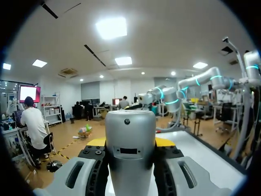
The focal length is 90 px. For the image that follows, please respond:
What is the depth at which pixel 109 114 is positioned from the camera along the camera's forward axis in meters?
0.078

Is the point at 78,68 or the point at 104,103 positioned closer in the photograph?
the point at 78,68

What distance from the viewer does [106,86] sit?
5.081 m

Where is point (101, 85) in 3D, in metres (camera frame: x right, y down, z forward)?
(-1.957, -1.000, 5.104)

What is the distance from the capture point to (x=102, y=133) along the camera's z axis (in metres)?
2.593

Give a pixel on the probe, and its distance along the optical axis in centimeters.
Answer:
(130, 135), 6.9 centimeters

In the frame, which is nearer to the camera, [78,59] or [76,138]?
[76,138]

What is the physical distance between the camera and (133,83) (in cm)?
499.1

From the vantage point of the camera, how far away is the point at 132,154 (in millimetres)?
67

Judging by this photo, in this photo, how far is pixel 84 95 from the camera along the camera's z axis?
5.151 metres

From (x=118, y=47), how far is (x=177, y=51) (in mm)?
1951

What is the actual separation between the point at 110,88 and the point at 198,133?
193.29 inches

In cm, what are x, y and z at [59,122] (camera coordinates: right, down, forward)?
(-403.3, 117.8, 344.4)

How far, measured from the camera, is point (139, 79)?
4969 mm

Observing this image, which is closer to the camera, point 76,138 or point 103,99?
point 76,138

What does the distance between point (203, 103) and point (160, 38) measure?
11.432 ft

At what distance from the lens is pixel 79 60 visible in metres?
2.465

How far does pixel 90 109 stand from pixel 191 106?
5.784 m
